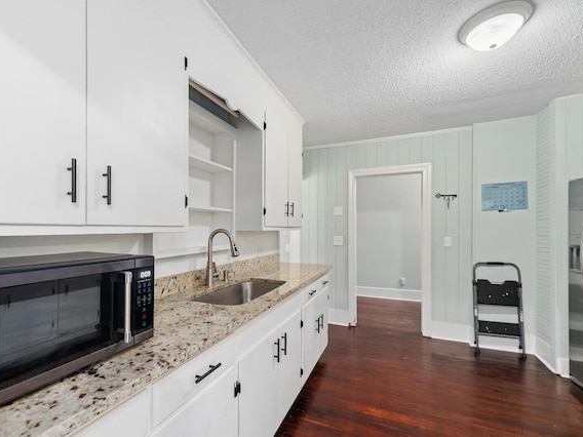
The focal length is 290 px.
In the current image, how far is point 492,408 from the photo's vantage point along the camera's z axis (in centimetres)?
216

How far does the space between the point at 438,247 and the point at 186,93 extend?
324cm

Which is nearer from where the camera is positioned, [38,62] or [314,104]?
[38,62]

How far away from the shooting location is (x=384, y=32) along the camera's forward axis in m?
1.70

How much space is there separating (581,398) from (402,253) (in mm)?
3125

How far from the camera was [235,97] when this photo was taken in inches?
71.9

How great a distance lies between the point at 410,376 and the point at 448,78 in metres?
2.48

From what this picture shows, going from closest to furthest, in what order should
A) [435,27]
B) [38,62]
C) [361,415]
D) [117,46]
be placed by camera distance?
[38,62] → [117,46] → [435,27] → [361,415]

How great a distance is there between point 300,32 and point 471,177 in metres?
2.66

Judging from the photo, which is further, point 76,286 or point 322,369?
point 322,369

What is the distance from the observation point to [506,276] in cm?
318

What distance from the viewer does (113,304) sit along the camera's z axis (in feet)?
2.89

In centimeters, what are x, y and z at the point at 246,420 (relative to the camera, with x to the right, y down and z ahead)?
(-21, 95, 138)

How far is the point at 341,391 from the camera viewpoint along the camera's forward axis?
2331 mm

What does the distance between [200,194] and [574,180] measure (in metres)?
3.08

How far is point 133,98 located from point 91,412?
102cm

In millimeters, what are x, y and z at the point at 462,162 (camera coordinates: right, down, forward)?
(1963, -645, 3417)

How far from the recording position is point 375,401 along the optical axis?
7.23 ft

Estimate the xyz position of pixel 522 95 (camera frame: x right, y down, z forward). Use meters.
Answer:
(1.99, -1.06, 2.57)

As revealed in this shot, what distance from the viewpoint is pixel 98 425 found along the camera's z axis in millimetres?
694

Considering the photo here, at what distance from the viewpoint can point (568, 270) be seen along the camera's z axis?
2.57 m

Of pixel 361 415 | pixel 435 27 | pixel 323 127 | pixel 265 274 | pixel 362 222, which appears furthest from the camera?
pixel 362 222

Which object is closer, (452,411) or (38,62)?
(38,62)
